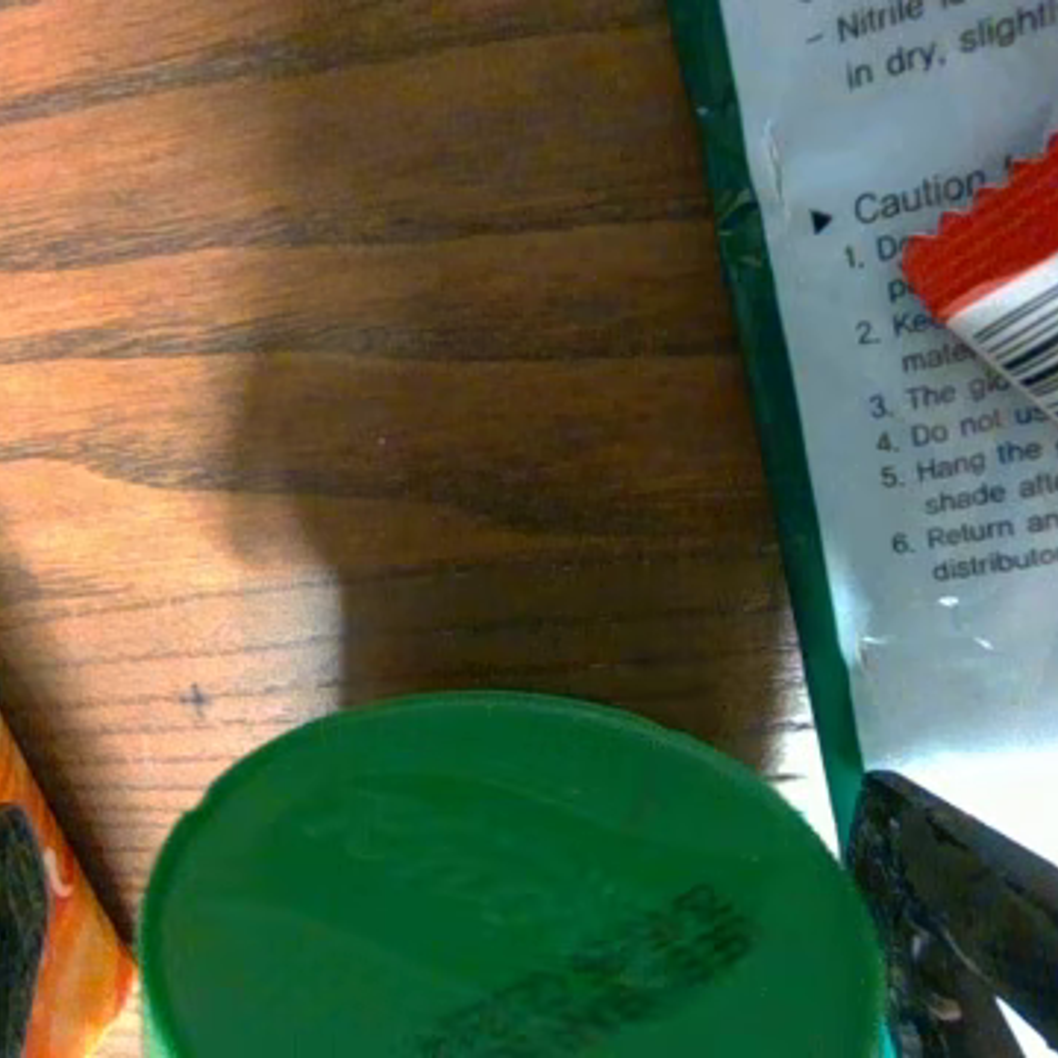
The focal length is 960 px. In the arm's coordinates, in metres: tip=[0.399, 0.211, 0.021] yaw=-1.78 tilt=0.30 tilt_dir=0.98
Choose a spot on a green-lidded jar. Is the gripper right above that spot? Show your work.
Green-lidded jar: pixel (506, 883)
Where the gripper would land: (420, 874)
Offset right in the image ≈ 0.010 m
Offset up in the image ≈ 0.010 m
Image right, in the arm's axes = (cos(yaw), sin(yaw)) = (cos(-1.78), sin(-1.78)) = (-0.208, -0.978)
Image up, in the arm's axes = (-sin(yaw), cos(yaw)) = (0.978, -0.208)
Move = offset right × image right + offset up × image up = 0.010 × (-0.208, -0.978) + 0.010 × (0.978, -0.208) = (0.008, -0.012) m
Target = tip + move = (0.399, 0.211) + (0.008, -0.012) = (0.407, 0.199) m
Length of the move = √(0.008² + (-0.012)²) = 0.014 m
Lined up (within 0.02 m)? 0.014 < 0.02, so yes
